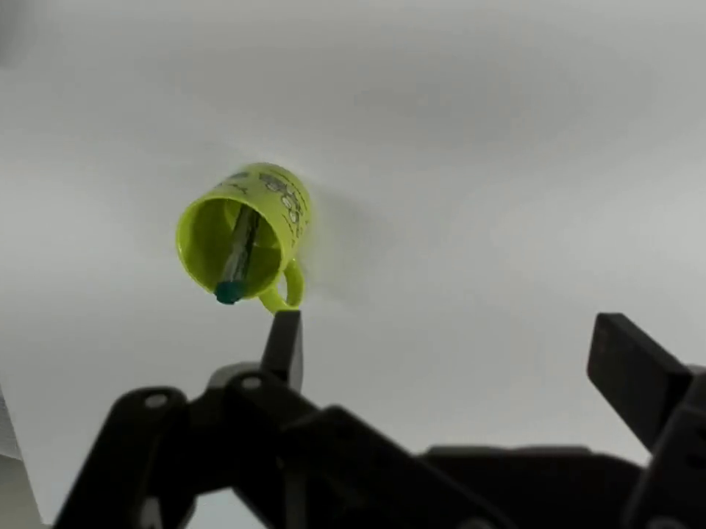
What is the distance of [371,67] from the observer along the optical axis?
1.386 ft

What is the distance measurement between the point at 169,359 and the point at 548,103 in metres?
0.446

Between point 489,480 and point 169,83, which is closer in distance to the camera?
point 489,480

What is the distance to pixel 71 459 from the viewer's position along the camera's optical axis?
67.4 centimetres

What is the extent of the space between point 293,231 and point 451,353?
20.8 centimetres

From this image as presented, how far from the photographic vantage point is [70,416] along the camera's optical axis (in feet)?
2.100

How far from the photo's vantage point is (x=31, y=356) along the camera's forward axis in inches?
23.90

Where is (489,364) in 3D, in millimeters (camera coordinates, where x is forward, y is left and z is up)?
(527, -133, -98)

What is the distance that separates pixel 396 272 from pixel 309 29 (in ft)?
0.718

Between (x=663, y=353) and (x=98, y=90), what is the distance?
0.473 meters

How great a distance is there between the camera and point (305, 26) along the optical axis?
416 mm

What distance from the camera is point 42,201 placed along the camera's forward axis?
1.695 feet

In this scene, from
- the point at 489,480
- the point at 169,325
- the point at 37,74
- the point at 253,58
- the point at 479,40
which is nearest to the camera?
the point at 489,480

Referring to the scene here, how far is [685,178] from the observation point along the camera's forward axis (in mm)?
426

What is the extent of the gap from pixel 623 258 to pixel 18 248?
57.5cm

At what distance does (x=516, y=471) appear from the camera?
0.092 m

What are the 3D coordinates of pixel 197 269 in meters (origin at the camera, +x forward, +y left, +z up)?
(0.427, 0.124, -0.004)

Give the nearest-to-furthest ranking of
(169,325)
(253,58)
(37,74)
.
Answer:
(253,58), (37,74), (169,325)

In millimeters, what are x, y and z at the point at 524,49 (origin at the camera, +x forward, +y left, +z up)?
(402, -127, 160)

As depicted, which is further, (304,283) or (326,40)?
(304,283)

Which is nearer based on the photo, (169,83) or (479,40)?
(479,40)

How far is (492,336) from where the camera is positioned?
512 millimetres

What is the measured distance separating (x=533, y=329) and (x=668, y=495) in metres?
0.446
